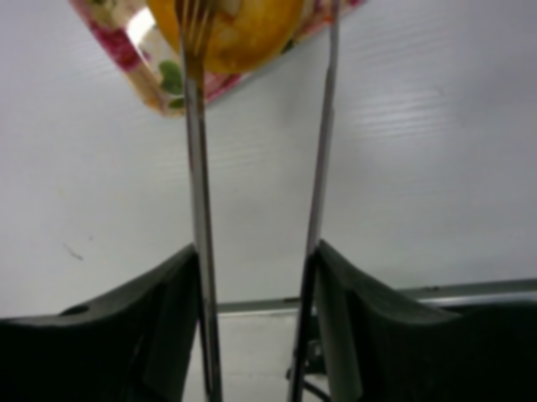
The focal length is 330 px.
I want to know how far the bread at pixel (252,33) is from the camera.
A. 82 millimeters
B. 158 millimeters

B. 158 millimeters

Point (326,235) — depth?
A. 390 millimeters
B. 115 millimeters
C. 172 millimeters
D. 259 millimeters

D. 259 millimeters

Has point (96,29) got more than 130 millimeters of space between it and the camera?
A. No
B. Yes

B. Yes

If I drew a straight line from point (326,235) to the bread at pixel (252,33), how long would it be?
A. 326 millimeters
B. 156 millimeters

B. 156 millimeters

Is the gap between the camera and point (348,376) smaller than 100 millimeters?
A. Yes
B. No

A. Yes

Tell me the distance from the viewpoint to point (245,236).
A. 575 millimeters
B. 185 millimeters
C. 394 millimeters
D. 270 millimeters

D. 270 millimeters

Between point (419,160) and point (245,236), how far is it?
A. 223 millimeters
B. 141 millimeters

B. 141 millimeters

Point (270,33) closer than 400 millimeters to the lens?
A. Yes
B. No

A. Yes

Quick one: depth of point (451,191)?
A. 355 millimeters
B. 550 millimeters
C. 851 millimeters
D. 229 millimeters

D. 229 millimeters

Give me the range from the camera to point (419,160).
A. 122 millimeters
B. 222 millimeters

B. 222 millimeters

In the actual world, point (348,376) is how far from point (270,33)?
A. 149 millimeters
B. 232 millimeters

A. 149 millimeters

